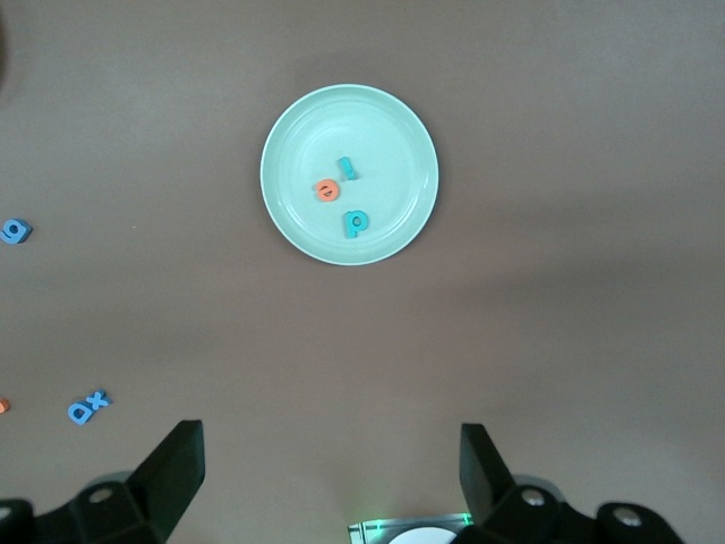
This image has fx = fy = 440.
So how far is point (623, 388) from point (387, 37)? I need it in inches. About 21.2in, straight-line.
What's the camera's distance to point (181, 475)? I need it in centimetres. Estimated at 13.2cm.
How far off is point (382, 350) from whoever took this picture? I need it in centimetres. Depth: 58.0cm.
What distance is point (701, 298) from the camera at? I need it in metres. Approximately 0.550m.
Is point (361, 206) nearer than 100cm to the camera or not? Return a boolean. true
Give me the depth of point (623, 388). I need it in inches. It's 23.3in away.
